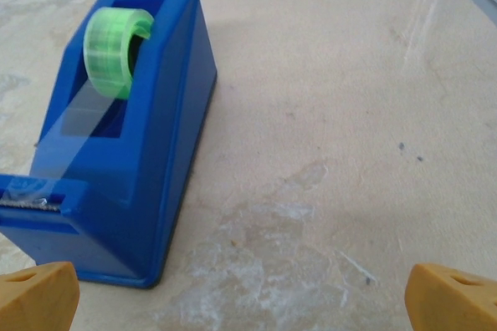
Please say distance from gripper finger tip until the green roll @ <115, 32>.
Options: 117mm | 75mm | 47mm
117mm

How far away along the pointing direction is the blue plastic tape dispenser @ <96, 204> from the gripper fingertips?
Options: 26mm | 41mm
26mm

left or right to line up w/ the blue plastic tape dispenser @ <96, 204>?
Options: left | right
left

